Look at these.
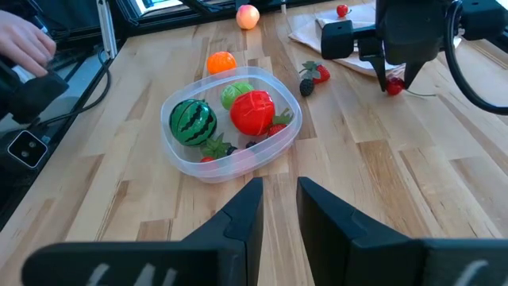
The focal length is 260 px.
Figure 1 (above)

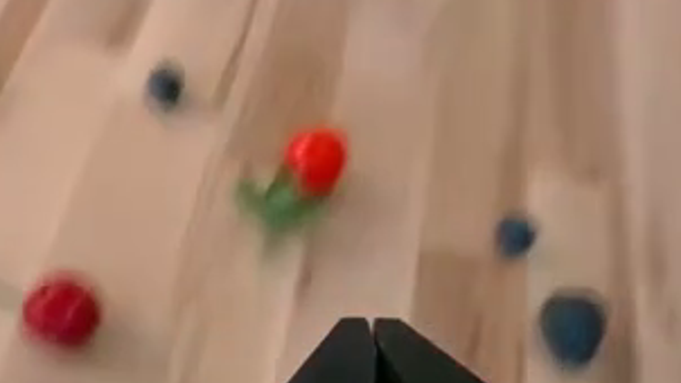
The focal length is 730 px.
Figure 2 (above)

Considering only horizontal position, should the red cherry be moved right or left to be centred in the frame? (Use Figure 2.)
right
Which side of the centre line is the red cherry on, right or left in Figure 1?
right
